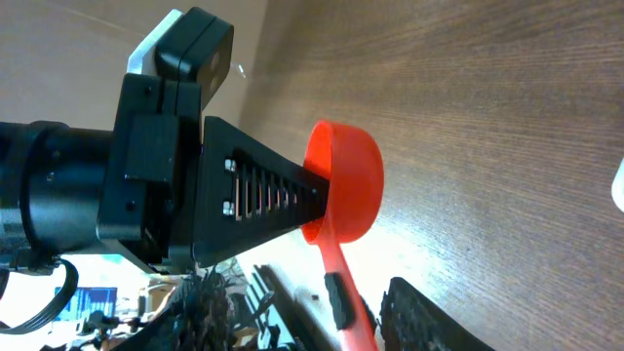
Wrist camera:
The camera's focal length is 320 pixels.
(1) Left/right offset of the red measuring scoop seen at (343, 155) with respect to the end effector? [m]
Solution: right: 0.015 m
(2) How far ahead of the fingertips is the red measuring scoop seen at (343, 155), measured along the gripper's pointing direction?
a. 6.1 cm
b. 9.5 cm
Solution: a
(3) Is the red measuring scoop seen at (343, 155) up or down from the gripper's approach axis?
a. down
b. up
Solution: b
